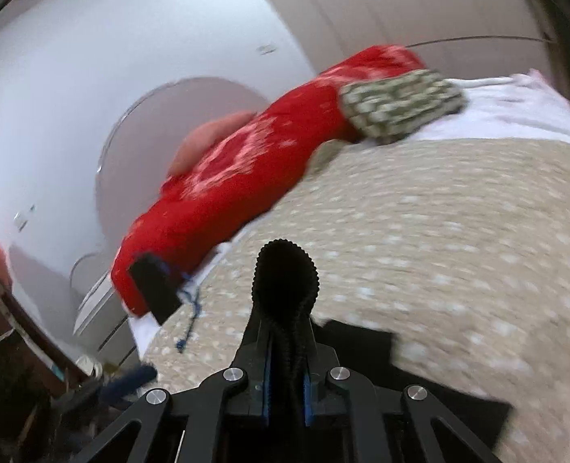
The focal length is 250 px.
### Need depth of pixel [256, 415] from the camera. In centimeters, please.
Pixel [256, 415] sits about 5.7 centimeters away.

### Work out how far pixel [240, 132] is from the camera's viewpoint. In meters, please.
0.769 meters or so.

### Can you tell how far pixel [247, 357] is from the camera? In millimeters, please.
Roughly 80 millimeters.

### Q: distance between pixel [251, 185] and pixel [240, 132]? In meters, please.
The distance is about 0.295 meters.

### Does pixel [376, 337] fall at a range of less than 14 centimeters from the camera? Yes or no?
No

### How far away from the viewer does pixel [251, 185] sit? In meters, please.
Close to 0.581 meters.

